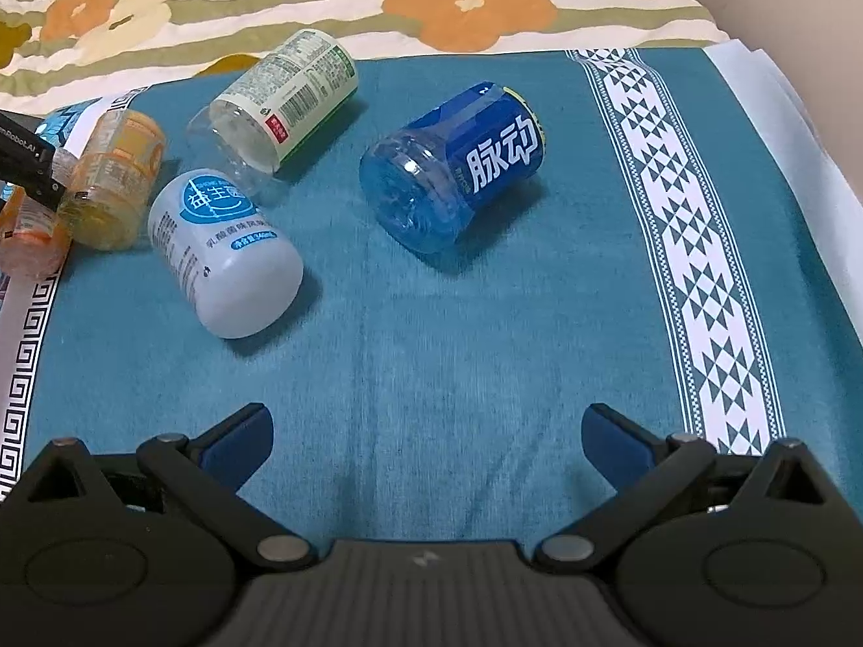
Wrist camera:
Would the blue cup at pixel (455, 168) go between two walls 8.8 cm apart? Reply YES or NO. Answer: YES
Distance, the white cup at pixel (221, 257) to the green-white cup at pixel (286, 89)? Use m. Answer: 0.121 m or so.
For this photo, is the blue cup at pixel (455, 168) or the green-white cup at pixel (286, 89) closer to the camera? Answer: The blue cup, I think.
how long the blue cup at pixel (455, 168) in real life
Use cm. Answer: Best guess, 10.5 cm.
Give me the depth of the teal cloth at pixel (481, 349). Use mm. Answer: Its depth is about 243 mm.
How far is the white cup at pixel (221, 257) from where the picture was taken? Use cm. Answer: Roughly 20.1 cm.
